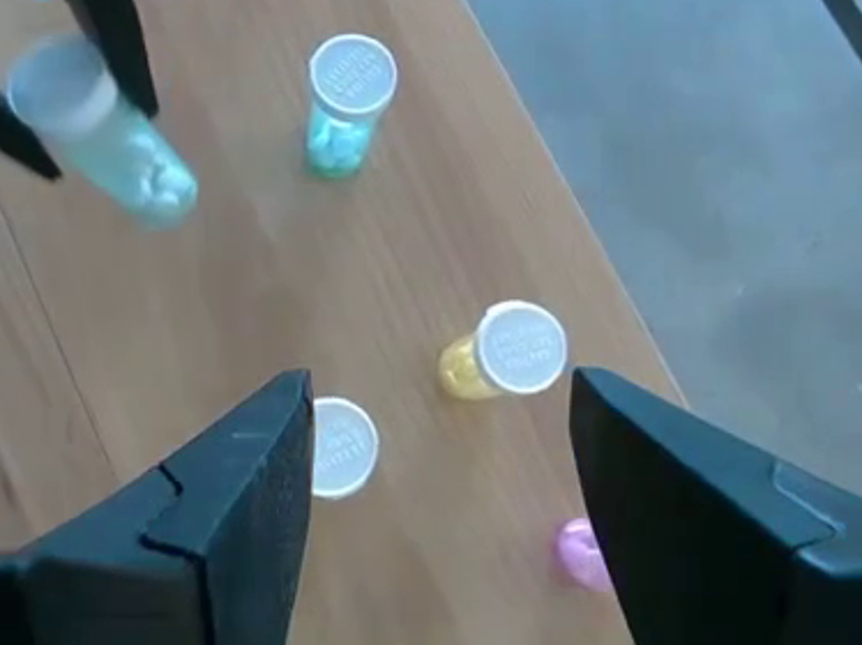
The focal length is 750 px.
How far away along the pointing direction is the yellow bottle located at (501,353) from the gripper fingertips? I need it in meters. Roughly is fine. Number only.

0.09

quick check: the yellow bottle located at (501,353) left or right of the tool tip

right

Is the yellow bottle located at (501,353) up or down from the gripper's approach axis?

down

